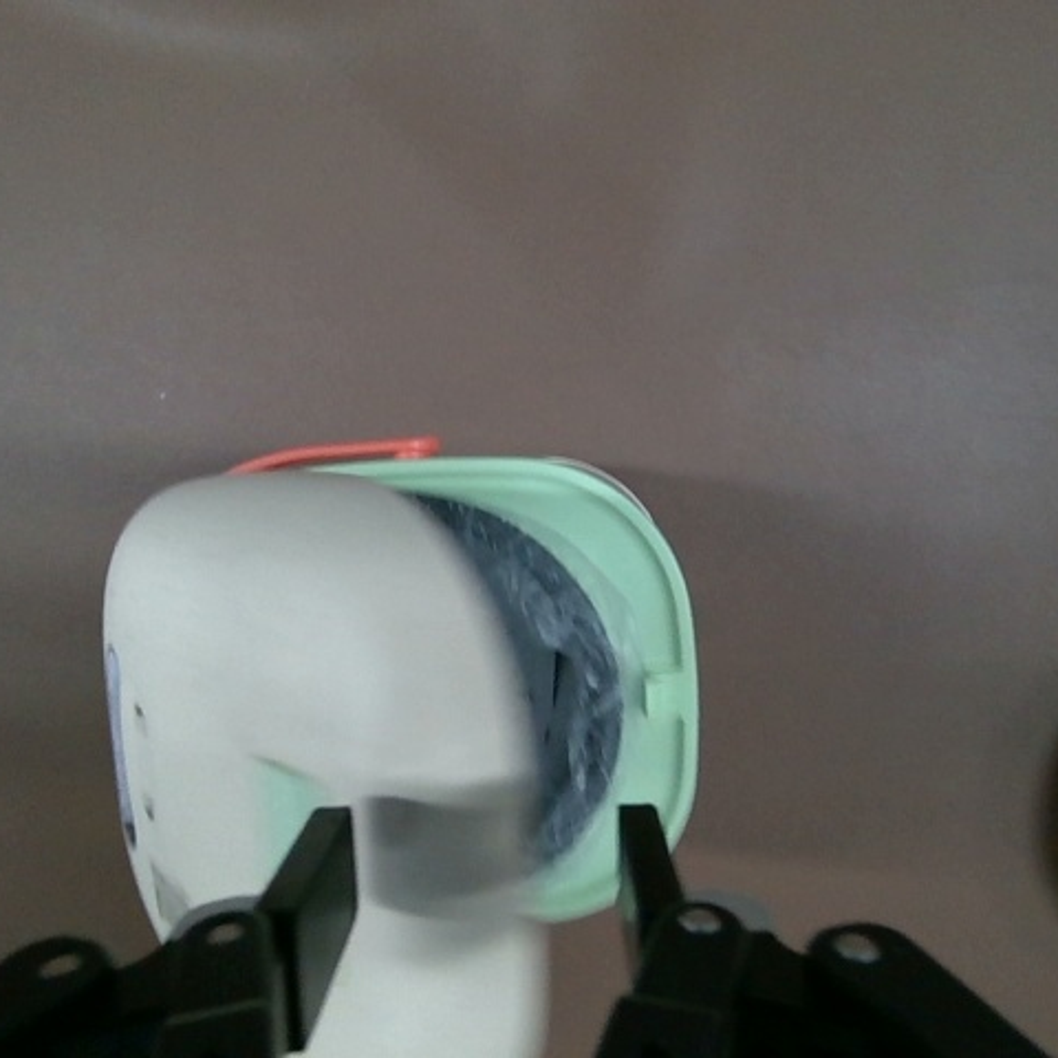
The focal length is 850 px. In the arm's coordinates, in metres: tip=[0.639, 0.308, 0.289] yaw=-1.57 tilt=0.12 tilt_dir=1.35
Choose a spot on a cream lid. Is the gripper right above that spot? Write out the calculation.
Cream lid: pixel (296, 640)
Where the gripper would land: (503, 794)
Gap right in the image ≈ -0.039 m
Gap up in the image ≈ 0.032 m
Image right, in the arm's axes = (cos(yaw), sin(yaw)) = (cos(-1.57), sin(-1.57)) = (0.001, -1.000)
Image up, in the arm's axes = (-sin(yaw), cos(yaw)) = (1.000, 0.001)
Move = gap right * image right + gap up * image up = -0.039 * (0.001, -1.000) + 0.032 * (1.000, 0.001) = (0.032, 0.039) m
New position = tip + move = (0.639, 0.308) + (0.032, 0.039) = (0.671, 0.347) m
Length of the move = sqrt(0.032^2 + 0.039^2) = 0.050 m
Lined up (within 0.02 m)? 0.050 >= 0.02, so no
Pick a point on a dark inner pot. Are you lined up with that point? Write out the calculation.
Dark inner pot: pixel (569, 686)
Where the gripper would land: (503, 794)
Gap right in the image ≈ 0.004 m
Gap up in the image ≈ -0.006 m (measured in the arm's xy plane; from this camera angle, the point appears above the landing spot)
Image right, in the arm's axes = (cos(yaw), sin(yaw)) = (cos(-1.57), sin(-1.57)) = (0.001, -1.000)
Image up, in the arm's axes = (-sin(yaw), cos(yaw)) = (1.000, 0.001)
Move = gap right * image right + gap up * image up = 0.004 * (0.001, -1.000) + (-0.006) * (1.000, 0.001) = (-0.006, -0.004) m
New position = tip + move = (0.639, 0.308) + (-0.006, -0.004) = (0.633, 0.304) m
Length of the move = sqrt((-0.006)^2 + (-0.004)^2) = 0.007 m
Lined up (within 0.02 m)? 0.007 < 0.02, so yes
